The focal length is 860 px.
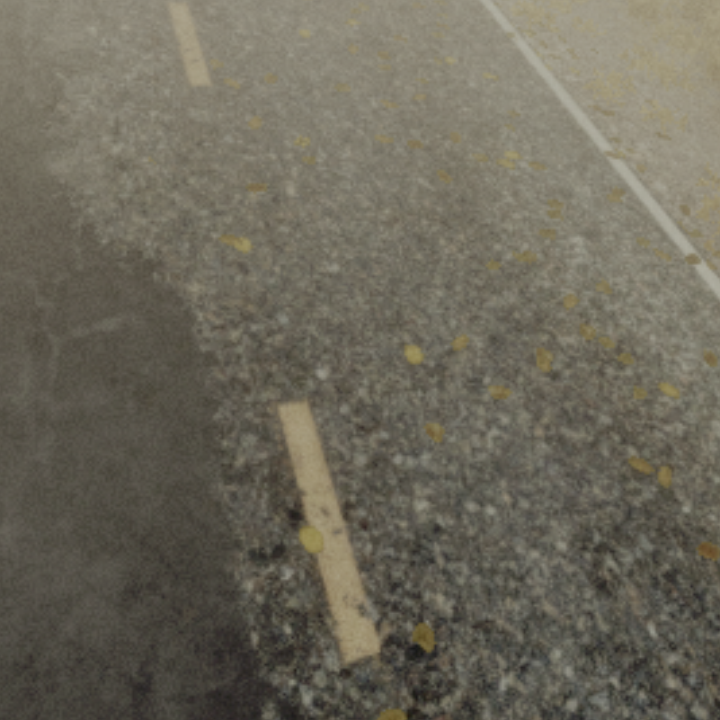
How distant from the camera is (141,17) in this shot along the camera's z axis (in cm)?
792

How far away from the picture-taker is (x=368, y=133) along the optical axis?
7.20m

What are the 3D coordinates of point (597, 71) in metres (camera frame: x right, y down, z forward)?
(2.67, -3.25, 9.12)

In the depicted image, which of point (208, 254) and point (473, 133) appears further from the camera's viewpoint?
point (473, 133)

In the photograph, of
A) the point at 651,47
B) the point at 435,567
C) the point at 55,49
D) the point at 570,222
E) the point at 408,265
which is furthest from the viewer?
the point at 651,47

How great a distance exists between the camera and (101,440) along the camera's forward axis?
4.82 metres

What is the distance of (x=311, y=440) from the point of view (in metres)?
4.97

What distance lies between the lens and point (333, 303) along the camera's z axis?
5732mm

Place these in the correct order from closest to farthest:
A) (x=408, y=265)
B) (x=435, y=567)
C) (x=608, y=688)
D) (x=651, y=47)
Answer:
(x=608, y=688) → (x=435, y=567) → (x=408, y=265) → (x=651, y=47)

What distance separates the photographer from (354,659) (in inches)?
165

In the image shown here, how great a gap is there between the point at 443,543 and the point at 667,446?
1.69 meters

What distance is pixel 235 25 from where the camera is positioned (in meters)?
8.11

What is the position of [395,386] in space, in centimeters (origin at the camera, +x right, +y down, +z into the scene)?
(24, 14, 532)

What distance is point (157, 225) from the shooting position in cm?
602

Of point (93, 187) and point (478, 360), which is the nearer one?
point (478, 360)

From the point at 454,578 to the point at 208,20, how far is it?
19.4ft

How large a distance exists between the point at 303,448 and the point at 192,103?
352 cm

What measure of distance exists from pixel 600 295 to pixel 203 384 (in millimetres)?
2947

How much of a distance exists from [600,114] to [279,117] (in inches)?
138

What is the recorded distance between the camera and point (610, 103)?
8798mm

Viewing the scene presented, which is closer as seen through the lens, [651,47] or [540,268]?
[540,268]

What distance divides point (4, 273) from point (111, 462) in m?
1.59

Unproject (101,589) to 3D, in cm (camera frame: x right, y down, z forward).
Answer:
(-114, 100, 429)
